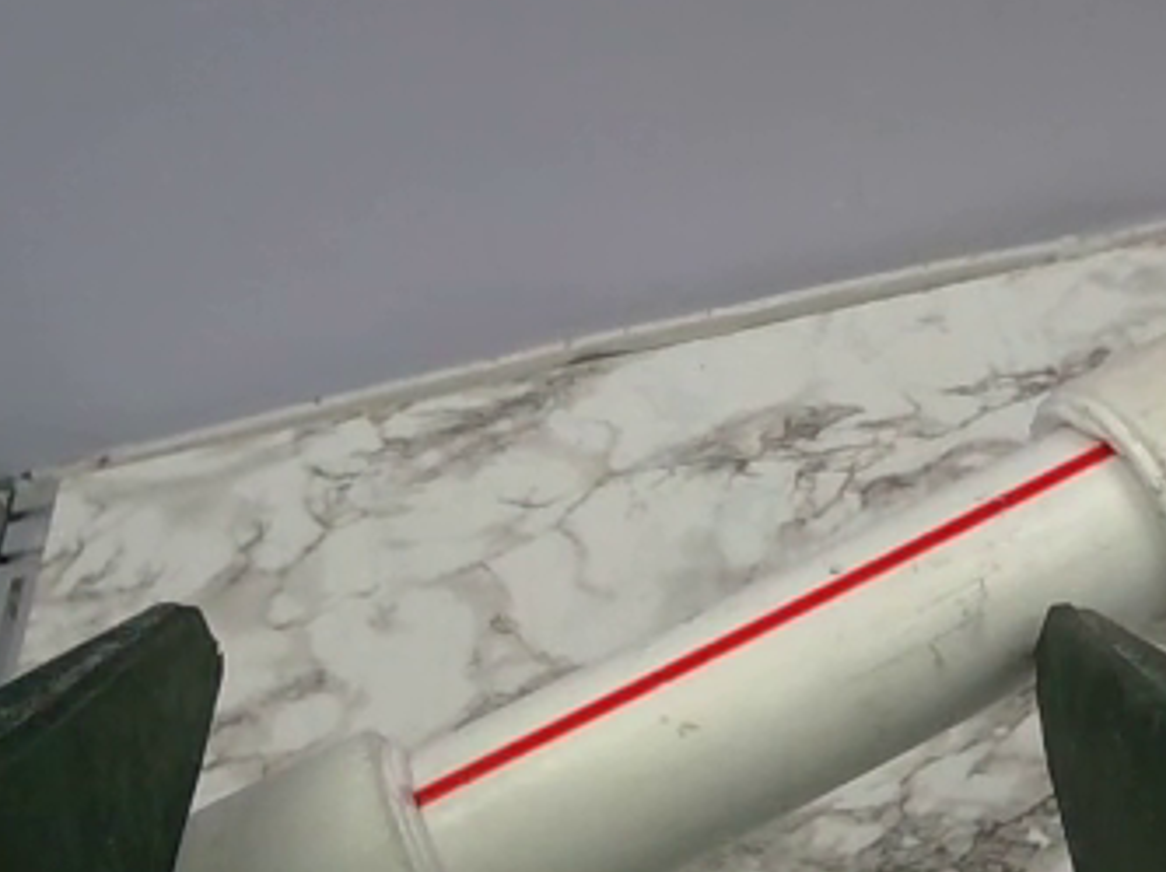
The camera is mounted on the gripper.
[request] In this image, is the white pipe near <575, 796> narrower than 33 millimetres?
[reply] yes
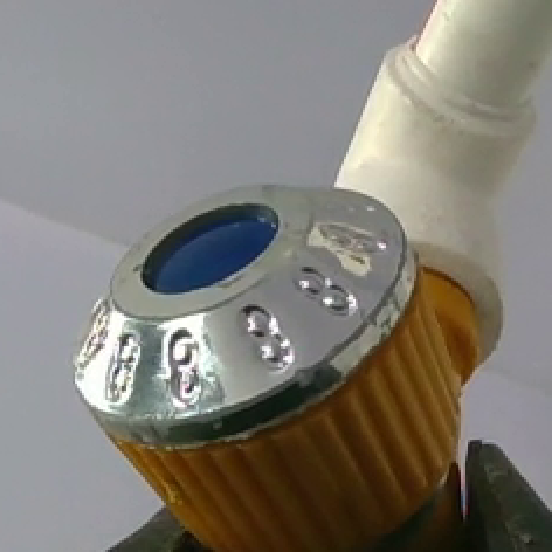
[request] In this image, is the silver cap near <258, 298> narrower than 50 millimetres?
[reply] yes
